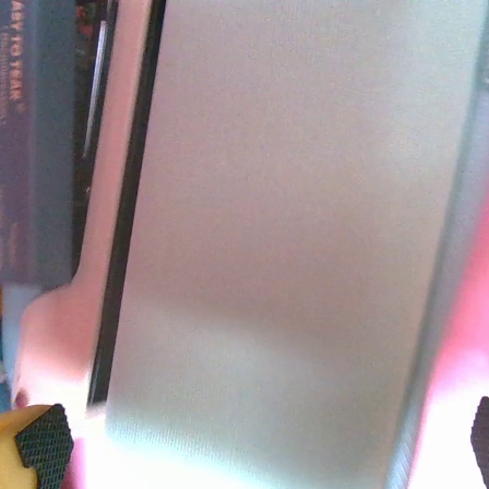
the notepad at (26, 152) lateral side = Left.
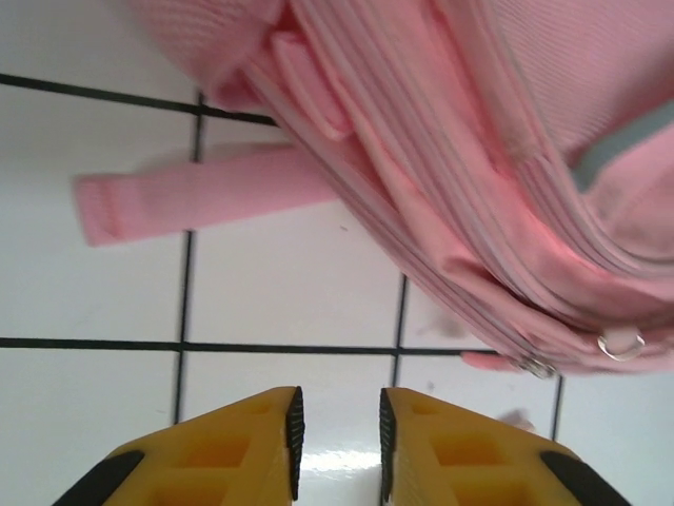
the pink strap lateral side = Left.
